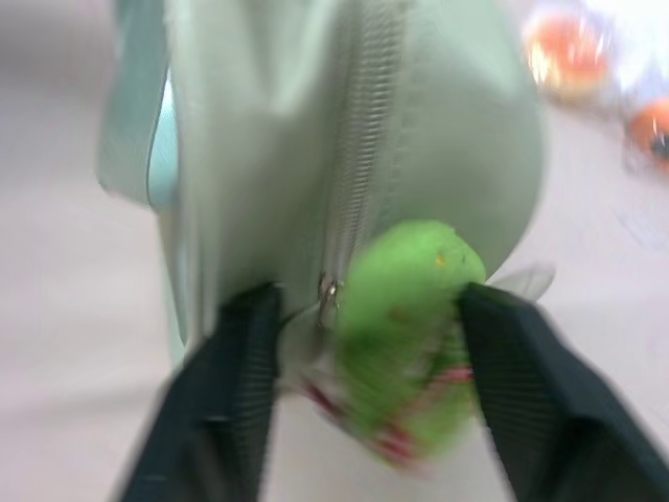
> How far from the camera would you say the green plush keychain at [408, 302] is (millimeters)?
approx. 95mm
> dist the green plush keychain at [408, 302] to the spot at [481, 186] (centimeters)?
approx. 3cm
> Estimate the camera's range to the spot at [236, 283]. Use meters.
approx. 0.09m
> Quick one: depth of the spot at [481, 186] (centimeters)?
approx. 10cm
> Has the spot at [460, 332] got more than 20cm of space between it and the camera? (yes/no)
no
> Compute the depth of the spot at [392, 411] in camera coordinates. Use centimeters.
approx. 11cm
